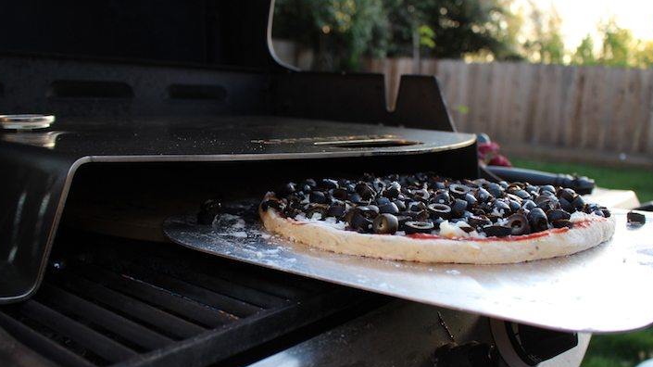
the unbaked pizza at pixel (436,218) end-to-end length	275 mm
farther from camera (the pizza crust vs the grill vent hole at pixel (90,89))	the grill vent hole
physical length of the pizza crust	251 mm
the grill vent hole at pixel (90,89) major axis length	94 mm
